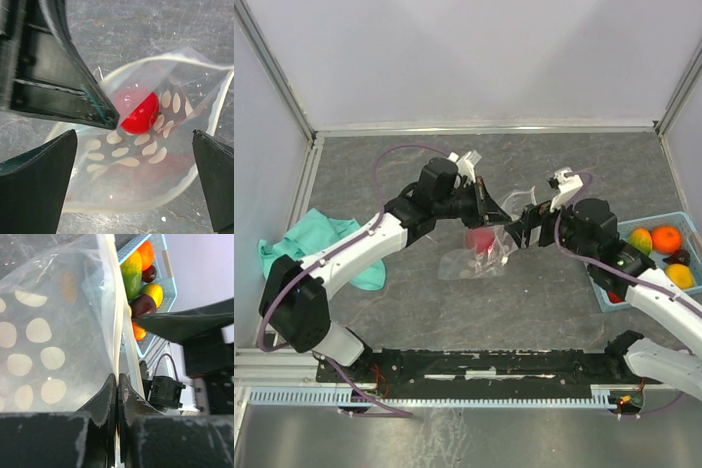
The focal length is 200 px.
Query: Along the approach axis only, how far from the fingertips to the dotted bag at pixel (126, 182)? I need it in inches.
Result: 1.8
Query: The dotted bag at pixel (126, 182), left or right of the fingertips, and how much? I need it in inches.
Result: 0.6 to the left
